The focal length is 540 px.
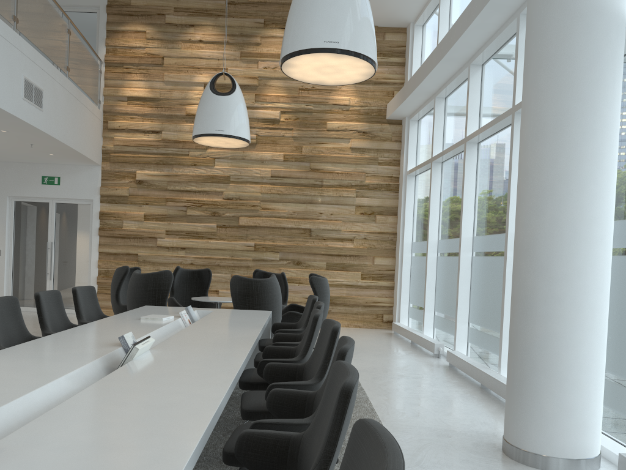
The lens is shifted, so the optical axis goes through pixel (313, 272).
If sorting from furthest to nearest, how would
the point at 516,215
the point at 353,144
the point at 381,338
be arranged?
the point at 353,144 → the point at 381,338 → the point at 516,215

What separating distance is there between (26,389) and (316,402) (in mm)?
1446

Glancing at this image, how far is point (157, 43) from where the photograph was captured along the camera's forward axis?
1108 centimetres

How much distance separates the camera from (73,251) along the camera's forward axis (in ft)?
37.3

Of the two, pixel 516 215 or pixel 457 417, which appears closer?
pixel 516 215

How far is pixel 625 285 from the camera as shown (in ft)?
13.7

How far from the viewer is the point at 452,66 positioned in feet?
26.1

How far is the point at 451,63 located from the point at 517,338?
17.2ft

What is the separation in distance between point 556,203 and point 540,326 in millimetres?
853

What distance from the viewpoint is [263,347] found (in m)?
5.78

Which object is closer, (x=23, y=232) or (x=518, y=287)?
(x=518, y=287)

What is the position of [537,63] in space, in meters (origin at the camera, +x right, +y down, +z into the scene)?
(1.59, -1.48, 3.83)

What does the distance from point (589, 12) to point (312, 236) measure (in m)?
7.79

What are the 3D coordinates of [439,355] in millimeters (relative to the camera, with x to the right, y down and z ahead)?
(1878, 1232, 8028)

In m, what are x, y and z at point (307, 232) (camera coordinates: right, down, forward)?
(-0.11, -0.83, 11.16)

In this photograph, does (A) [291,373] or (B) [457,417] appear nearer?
(A) [291,373]

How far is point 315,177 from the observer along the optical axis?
36.3 feet

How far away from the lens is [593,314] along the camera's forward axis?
12.1ft

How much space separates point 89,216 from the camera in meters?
11.3

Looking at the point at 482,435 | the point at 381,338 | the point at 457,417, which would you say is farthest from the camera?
the point at 381,338

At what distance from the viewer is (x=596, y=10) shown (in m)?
3.62

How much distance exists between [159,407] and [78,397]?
39 cm

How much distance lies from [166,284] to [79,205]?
554 cm
